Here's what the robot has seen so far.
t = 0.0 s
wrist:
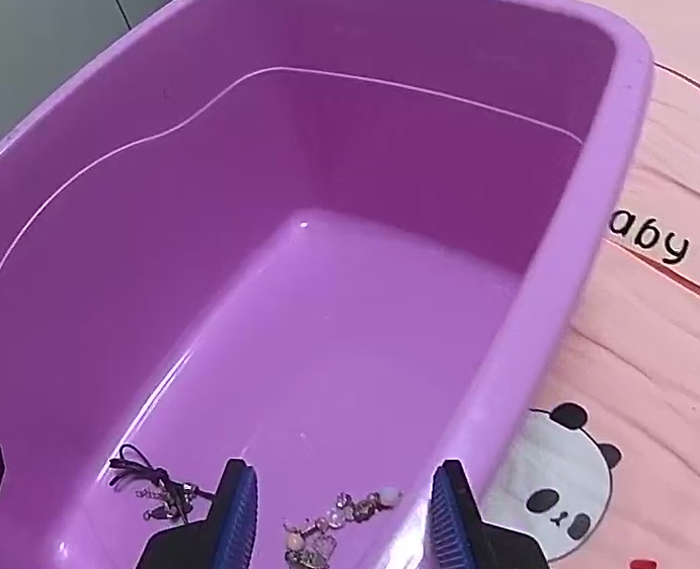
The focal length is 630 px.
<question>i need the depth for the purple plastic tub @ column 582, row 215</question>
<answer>17 centimetres</answer>
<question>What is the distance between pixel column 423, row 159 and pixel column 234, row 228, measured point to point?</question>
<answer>13 centimetres</answer>
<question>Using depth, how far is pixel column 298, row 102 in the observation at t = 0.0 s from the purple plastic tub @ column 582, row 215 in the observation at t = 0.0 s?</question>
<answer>25 centimetres</answer>
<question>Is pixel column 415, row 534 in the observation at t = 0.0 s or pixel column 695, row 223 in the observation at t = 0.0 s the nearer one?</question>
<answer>pixel column 415, row 534 in the observation at t = 0.0 s</answer>
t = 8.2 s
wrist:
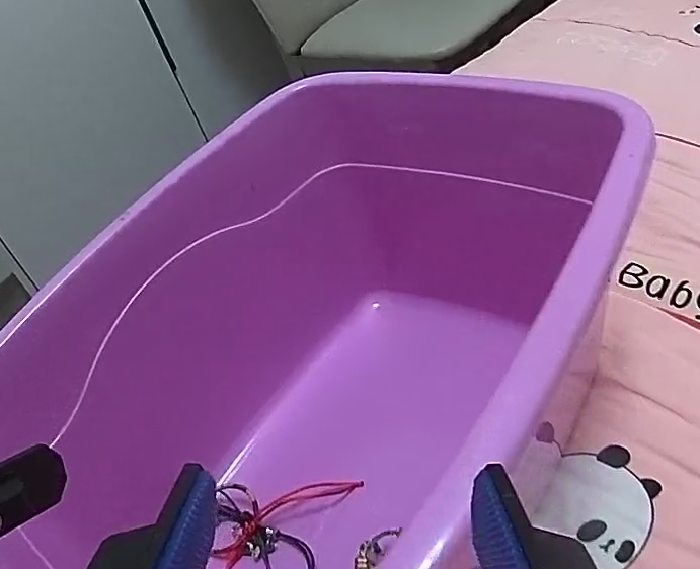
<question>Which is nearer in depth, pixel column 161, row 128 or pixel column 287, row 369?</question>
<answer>pixel column 287, row 369</answer>
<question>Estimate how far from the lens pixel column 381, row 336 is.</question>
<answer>47 centimetres</answer>
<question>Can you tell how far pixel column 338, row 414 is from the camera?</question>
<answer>43 centimetres</answer>
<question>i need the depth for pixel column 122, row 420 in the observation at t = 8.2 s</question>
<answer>35 centimetres</answer>
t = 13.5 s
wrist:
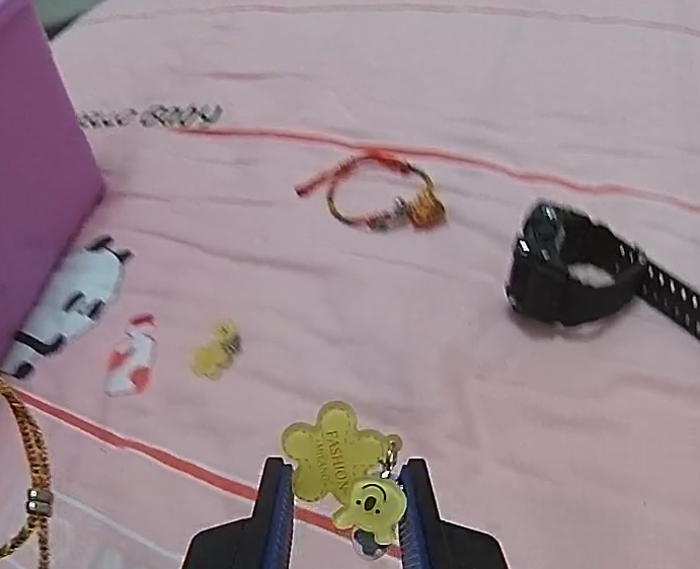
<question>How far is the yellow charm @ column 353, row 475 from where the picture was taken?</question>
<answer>11 centimetres</answer>
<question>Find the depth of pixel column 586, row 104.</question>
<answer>41 centimetres</answer>
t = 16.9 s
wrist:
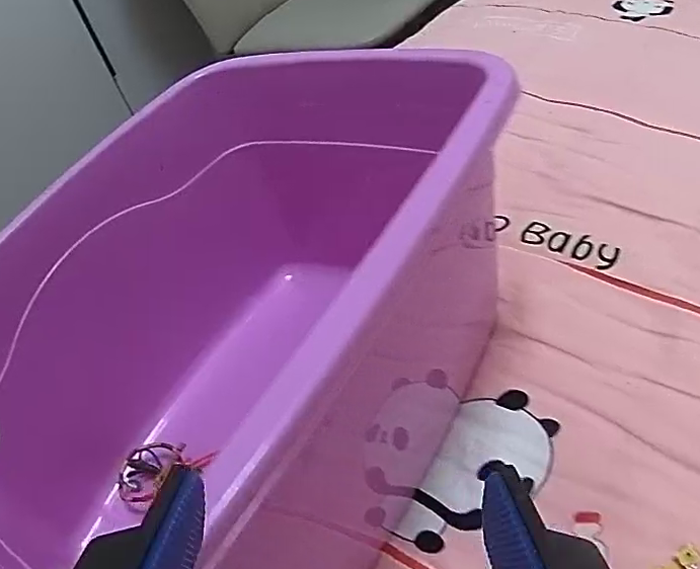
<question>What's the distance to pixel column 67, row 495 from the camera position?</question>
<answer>38 centimetres</answer>
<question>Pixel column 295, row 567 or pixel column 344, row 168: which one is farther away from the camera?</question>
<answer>pixel column 344, row 168</answer>
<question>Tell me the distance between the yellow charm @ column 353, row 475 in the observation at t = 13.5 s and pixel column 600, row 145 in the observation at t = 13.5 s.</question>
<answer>34 centimetres</answer>
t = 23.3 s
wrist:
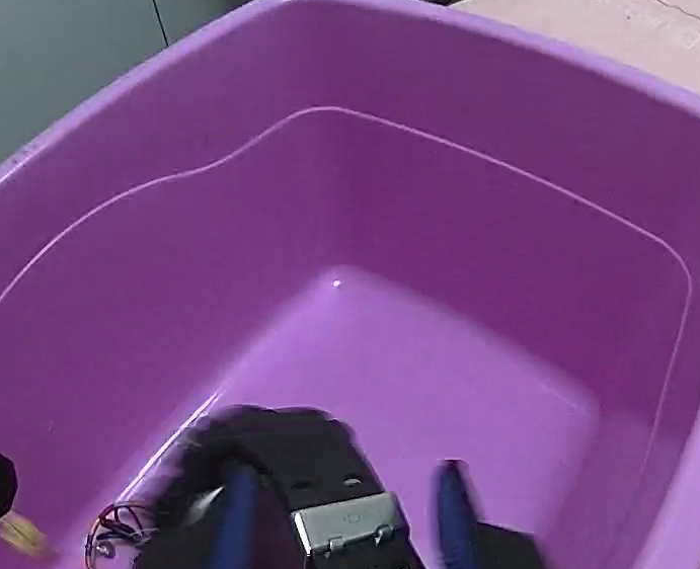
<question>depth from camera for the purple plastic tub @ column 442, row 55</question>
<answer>27 centimetres</answer>
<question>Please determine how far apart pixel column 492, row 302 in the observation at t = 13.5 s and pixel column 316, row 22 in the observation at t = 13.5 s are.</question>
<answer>40 centimetres</answer>
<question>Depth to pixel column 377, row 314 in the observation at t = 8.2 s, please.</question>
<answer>49 centimetres</answer>
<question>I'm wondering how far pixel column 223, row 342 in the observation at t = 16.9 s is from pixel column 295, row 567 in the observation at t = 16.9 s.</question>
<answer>27 centimetres</answer>
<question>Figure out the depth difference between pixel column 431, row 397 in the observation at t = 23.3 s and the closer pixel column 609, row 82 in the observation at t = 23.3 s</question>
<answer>12 centimetres</answer>
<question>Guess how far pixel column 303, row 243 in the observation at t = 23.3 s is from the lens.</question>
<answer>37 centimetres</answer>
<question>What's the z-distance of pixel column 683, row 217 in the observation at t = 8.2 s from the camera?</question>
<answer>48 centimetres</answer>
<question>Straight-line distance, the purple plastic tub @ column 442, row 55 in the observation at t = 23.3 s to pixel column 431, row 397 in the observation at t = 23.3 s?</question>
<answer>18 centimetres</answer>
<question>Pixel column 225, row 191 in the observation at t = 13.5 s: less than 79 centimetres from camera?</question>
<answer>yes</answer>
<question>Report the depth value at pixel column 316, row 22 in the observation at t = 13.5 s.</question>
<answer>58 centimetres</answer>
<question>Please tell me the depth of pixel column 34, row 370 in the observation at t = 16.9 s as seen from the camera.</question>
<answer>35 centimetres</answer>
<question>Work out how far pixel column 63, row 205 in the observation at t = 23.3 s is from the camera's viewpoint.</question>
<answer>23 centimetres</answer>
